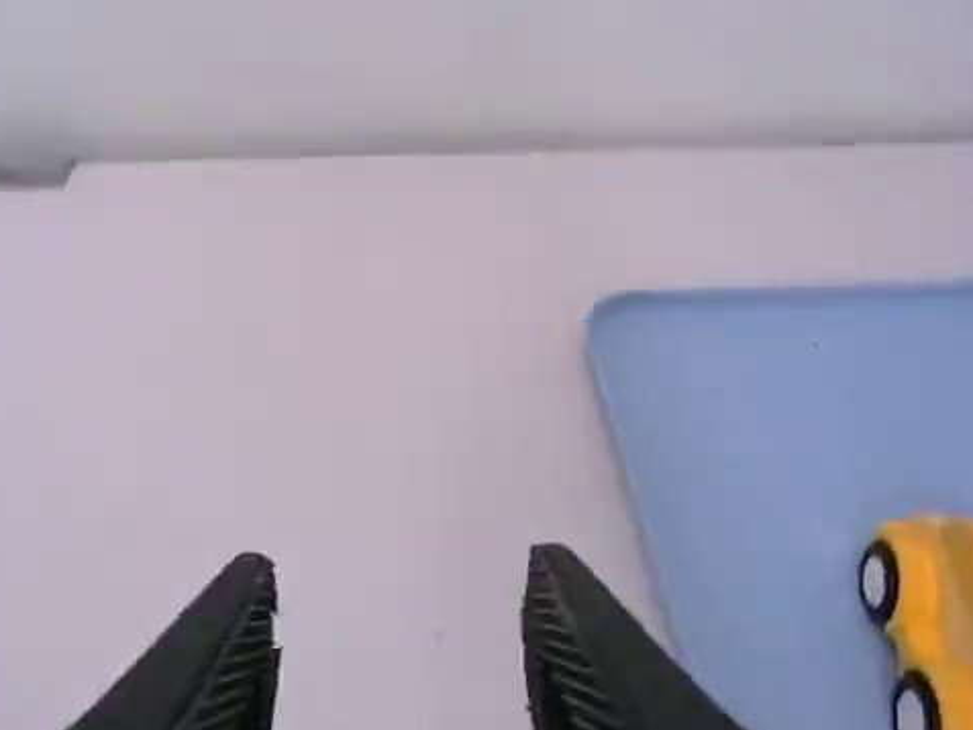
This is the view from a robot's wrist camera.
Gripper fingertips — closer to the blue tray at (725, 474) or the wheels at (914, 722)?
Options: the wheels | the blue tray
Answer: the wheels
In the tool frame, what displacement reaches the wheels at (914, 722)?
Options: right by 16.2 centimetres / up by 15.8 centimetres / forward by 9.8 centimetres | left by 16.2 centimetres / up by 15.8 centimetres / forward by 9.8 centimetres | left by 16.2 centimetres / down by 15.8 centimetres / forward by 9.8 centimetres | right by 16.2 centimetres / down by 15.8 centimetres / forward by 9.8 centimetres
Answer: right by 16.2 centimetres / down by 15.8 centimetres / forward by 9.8 centimetres
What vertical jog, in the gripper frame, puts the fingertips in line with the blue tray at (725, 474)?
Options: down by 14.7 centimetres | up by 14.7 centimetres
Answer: down by 14.7 centimetres
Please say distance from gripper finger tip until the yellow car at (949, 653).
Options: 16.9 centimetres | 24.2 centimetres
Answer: 24.2 centimetres
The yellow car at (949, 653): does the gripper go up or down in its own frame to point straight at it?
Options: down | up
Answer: down
